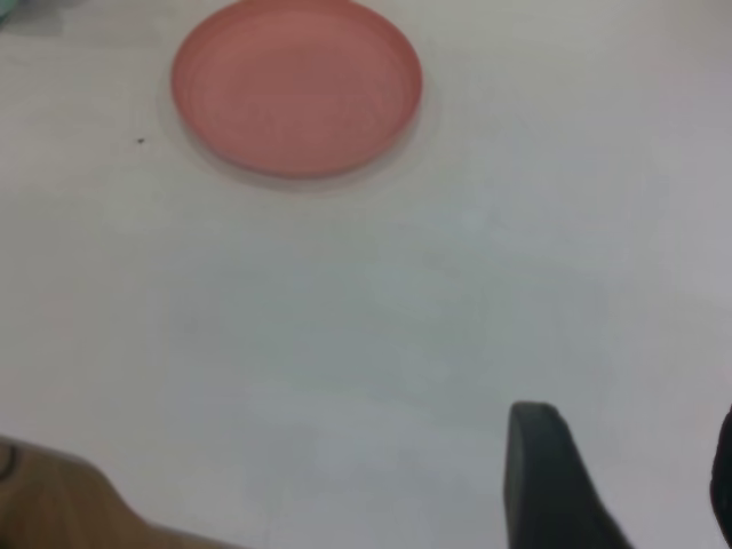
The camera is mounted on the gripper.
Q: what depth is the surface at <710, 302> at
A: 496 millimetres
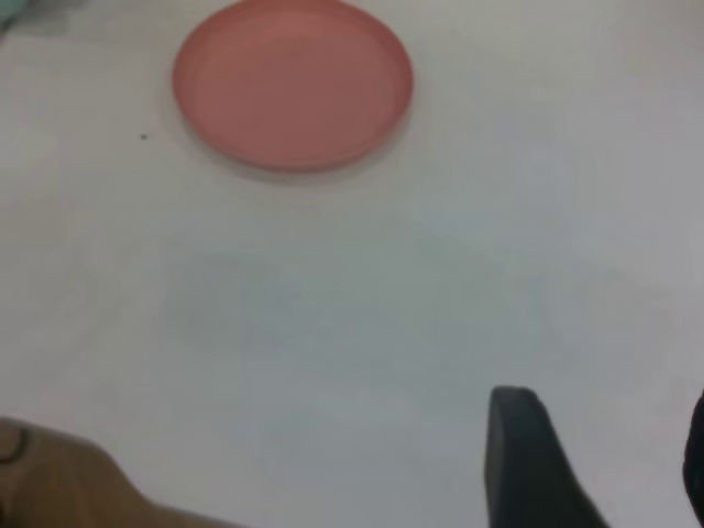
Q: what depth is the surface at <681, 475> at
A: 424 millimetres
